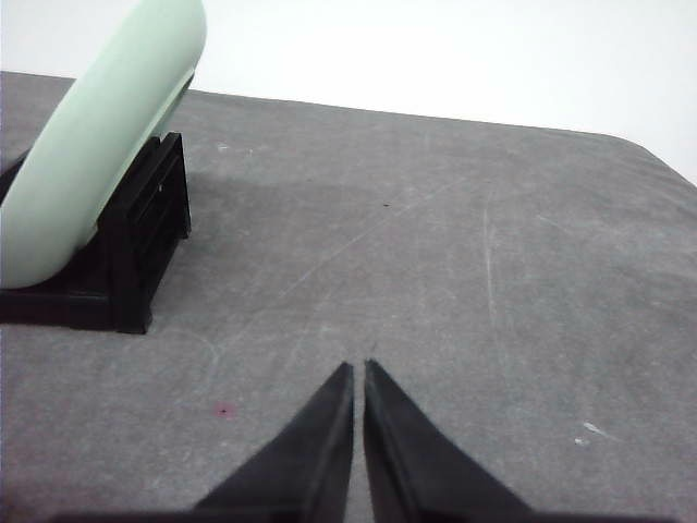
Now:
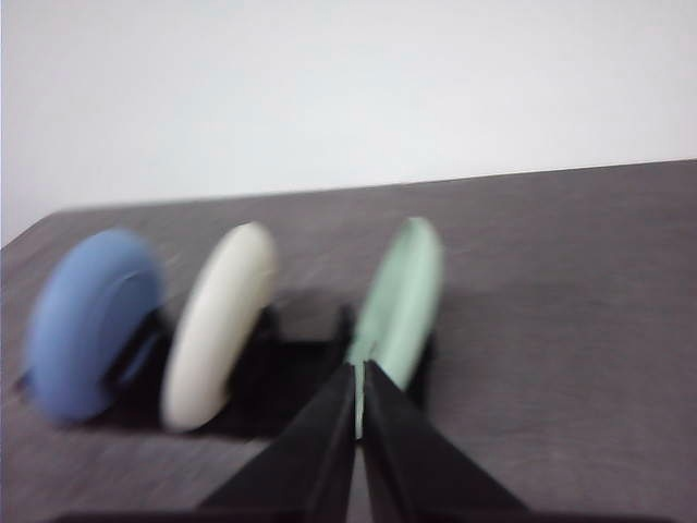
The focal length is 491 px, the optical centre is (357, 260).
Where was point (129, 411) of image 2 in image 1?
out of view
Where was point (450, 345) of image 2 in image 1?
[212, 227]
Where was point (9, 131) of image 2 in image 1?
out of view
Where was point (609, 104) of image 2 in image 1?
[423, 44]
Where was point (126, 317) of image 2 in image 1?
out of view
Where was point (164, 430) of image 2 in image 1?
out of view
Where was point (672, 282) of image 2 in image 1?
[464, 201]
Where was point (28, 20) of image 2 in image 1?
out of view
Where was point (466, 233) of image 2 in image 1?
[260, 138]
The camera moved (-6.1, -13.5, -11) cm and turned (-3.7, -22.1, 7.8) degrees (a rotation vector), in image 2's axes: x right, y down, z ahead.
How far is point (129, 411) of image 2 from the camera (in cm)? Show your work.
Match in image 1: out of view, so can't triangulate
Depth ≈ 49.5 cm
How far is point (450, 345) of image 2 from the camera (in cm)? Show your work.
Match in image 1: (212, 227)
Lens distortion: small
With the camera's turn undone = (212, 227) rotated by (3.7, 22.1, -7.8) degrees = (400, 203)
Parallax in y = 203 - 345 = -142 px
Pixels from centre = 203 - 260 = -57 px
Depth = (focal length × move down - pixels from centre × move ahead) / parallax = (491 × (-13.5) - (-57) × (-11)) / (-142) = (-6628.5 - 627) / (-142) = -7255.5 / (-142) = 51.1 cm
